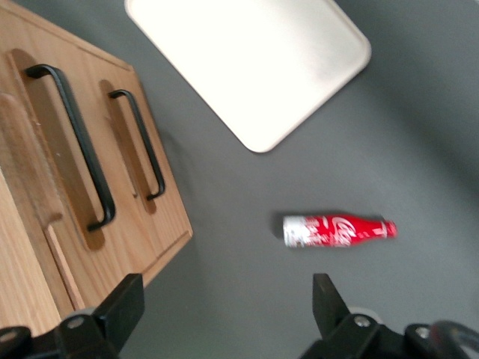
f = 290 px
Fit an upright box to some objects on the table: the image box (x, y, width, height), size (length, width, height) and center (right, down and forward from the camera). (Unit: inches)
1. red coca-cola bottle: [283, 215, 114, 33], [7.5, 1.9, 1.6], [6.9, 3.5, 19.9] in

